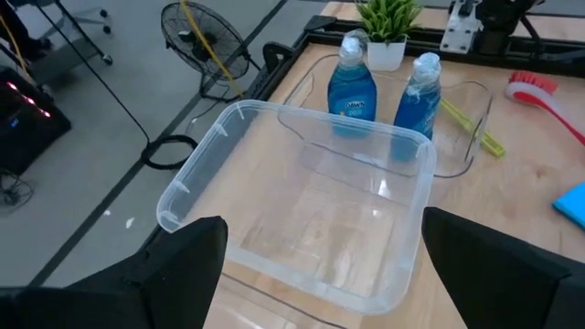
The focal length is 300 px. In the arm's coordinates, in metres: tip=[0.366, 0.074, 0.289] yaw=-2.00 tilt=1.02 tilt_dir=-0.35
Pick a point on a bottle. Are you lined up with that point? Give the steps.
Bottle: pixel (352, 94)
Where the gripper would land if lowered vertically: below the picture
Gap right in the picture ~ 0.049 m
Gap up in the picture ~ 0.297 m
Picture right, in the arm's axes = (cos(yaw), sin(yaw)) = (cos(-2.00), sin(-2.00)) = (-0.416, -0.909)
Picture up, in the arm's axes = (-sin(yaw), cos(yaw)) = (0.909, -0.416)
Move = gap right * picture right + gap up * picture up = 0.049 * (-0.416, -0.909) + 0.297 * (0.909, -0.416) = (0.250, -0.168) m
Goal = tip + move = (0.366, 0.074) + (0.250, -0.168) = (0.616, -0.094) m
Distance to move = sqrt(0.250**2 + (-0.168)**2) = 0.301 m
Lined up (within 0.02 m)? 0.301 >= 0.02, so no
